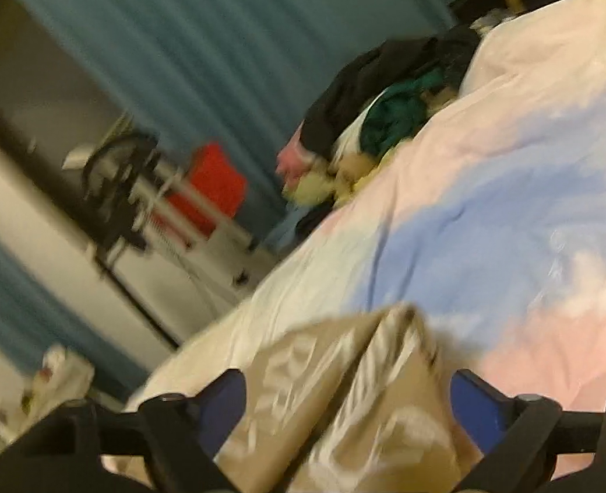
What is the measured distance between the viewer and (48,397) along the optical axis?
4.829ft

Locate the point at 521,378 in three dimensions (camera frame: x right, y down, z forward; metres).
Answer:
(0.132, 0.079, 0.231)

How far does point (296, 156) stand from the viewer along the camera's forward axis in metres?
1.340

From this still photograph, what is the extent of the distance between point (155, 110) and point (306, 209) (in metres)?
0.694

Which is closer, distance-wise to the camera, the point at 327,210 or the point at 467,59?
the point at 467,59

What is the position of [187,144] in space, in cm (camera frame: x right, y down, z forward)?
(-43.2, -37.9, 154.6)

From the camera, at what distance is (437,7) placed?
4.418 feet

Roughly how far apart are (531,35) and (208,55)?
4.036 ft

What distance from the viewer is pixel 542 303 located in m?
0.257

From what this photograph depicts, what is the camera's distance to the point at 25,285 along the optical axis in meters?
1.735

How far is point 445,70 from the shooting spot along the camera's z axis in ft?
3.528

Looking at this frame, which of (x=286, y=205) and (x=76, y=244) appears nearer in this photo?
(x=286, y=205)

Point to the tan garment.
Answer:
(356,408)

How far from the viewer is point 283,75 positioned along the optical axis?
149.8cm

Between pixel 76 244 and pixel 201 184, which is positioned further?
pixel 76 244

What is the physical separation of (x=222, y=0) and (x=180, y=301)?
4.121 feet

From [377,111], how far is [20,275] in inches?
67.36

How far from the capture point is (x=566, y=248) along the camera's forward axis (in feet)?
0.879
